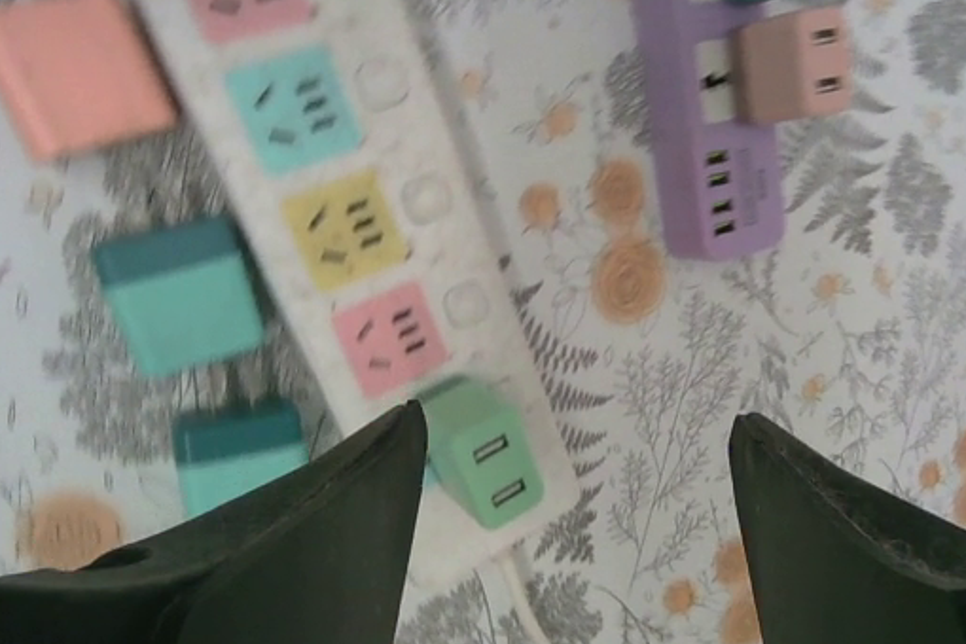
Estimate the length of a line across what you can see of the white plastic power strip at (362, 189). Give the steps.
Physical size ≈ 7.8 cm
Edge pixels: (248, 239), (457, 149)
Size in pixels = √((457 − 248)² + (239 − 149)²) = 228 px
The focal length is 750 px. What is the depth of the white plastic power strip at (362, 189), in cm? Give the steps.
Depth = focal length × physical size / size in pixels = 750 × 7.8 / 228 = 25.7 cm
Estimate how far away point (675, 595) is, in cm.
39.6
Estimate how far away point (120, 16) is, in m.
0.220
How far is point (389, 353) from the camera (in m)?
0.270
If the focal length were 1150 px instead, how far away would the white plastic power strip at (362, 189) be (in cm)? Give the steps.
Depth = focal length × physical size / size in pixels = 1150 × 7.8 / 228 = 39.3 cm
